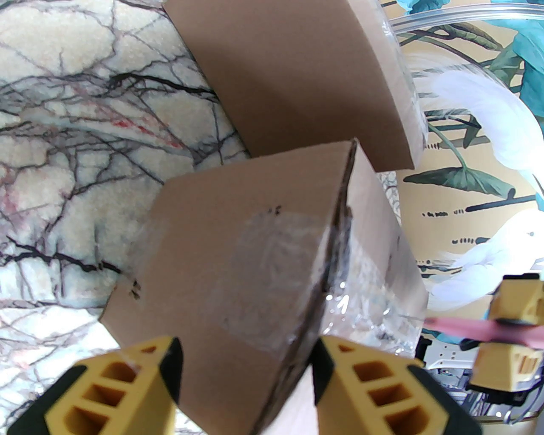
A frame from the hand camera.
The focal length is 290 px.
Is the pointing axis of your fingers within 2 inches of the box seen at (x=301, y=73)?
no
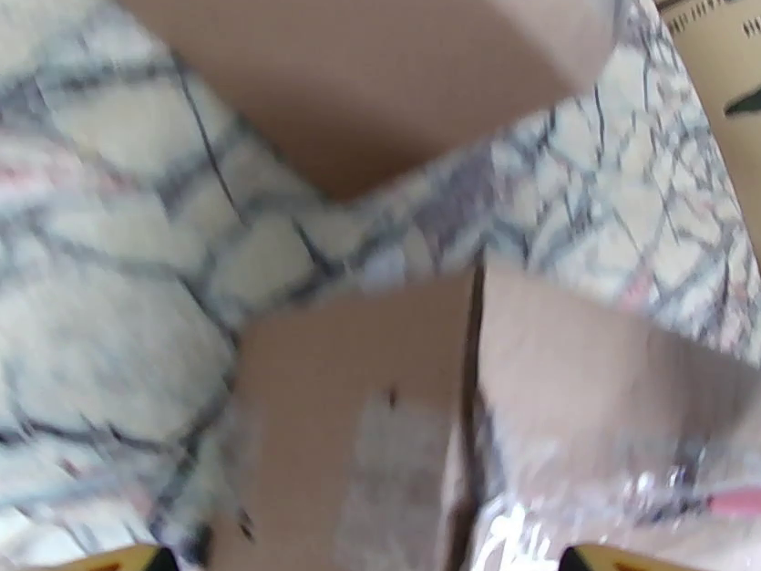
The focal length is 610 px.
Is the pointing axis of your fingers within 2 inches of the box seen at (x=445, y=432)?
yes
